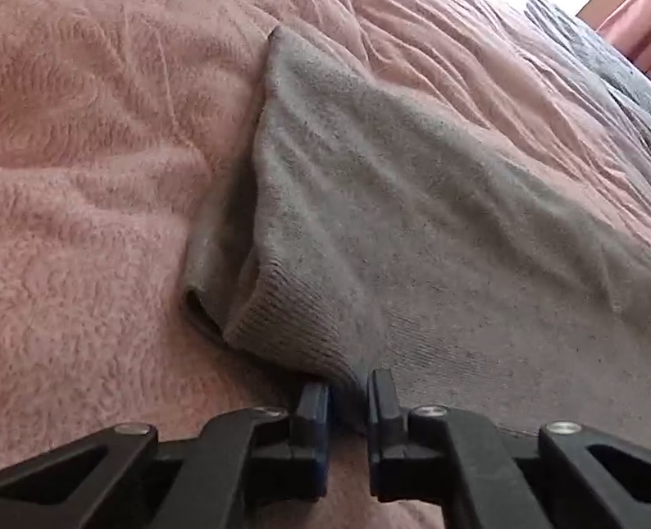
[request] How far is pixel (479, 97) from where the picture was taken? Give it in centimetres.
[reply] 53.1 cm.
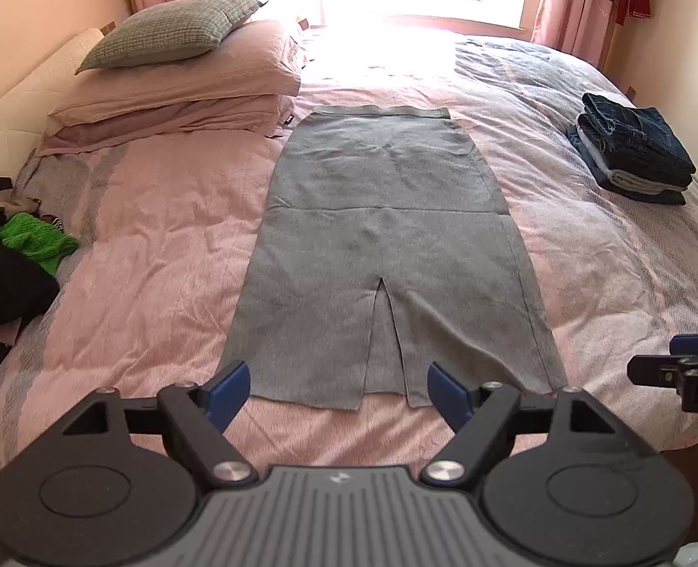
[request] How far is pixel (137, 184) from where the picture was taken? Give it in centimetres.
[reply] 69.6 cm.
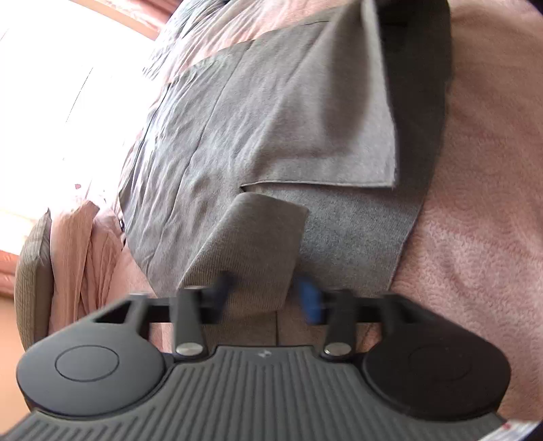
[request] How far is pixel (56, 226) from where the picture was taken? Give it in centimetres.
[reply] 53.0 cm.
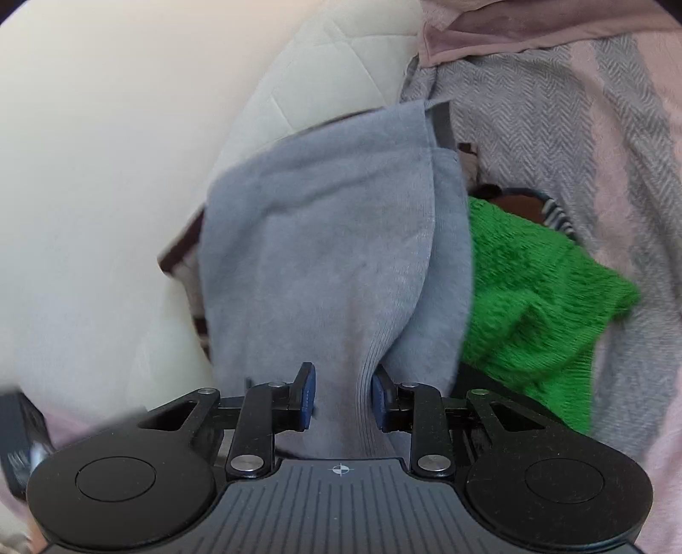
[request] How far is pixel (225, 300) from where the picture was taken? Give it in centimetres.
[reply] 25.4 cm.
